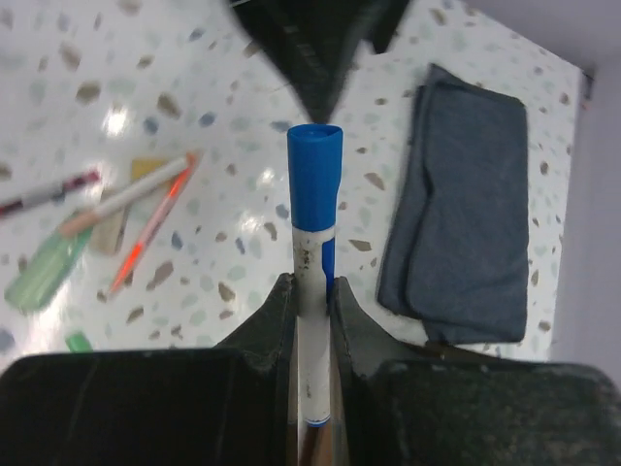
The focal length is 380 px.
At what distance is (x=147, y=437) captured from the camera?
29 mm

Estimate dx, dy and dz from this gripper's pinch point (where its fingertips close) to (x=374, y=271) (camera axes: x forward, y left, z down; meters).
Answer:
(0.260, -0.061, 0.017)

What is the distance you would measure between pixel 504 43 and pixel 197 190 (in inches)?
17.70

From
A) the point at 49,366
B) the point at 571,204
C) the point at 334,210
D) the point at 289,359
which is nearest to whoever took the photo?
the point at 49,366

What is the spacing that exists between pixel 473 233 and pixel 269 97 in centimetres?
27.3

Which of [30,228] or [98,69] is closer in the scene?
[30,228]

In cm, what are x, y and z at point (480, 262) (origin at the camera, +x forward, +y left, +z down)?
(43.8, -18.7, 2.7)

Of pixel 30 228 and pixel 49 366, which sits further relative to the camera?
pixel 30 228

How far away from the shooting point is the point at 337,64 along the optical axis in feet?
0.589

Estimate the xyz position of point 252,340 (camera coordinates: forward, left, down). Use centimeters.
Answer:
(8.4, 1.4, 2.2)

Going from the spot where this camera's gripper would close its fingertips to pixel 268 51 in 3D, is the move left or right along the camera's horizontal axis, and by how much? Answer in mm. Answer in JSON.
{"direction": "left", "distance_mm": 23}

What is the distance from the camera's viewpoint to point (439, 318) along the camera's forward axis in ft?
1.342

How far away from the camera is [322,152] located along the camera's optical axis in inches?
4.19

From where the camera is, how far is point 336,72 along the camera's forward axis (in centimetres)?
18.3

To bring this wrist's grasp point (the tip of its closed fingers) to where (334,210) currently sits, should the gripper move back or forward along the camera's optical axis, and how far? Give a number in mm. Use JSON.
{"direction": "back", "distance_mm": 29}

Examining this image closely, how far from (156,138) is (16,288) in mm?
170

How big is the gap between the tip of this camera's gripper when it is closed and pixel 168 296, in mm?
236

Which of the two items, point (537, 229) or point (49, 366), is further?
point (537, 229)

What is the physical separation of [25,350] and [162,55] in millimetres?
284

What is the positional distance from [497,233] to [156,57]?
1.360 feet

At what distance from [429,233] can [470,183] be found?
0.088m

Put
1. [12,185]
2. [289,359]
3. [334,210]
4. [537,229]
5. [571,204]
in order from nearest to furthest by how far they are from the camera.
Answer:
[289,359], [334,210], [12,185], [537,229], [571,204]

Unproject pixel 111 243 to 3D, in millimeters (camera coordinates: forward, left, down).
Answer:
(320, 175, 4)

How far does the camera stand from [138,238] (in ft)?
1.095

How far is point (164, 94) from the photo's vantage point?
0.359 m

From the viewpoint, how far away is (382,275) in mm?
408

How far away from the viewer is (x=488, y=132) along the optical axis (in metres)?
0.467
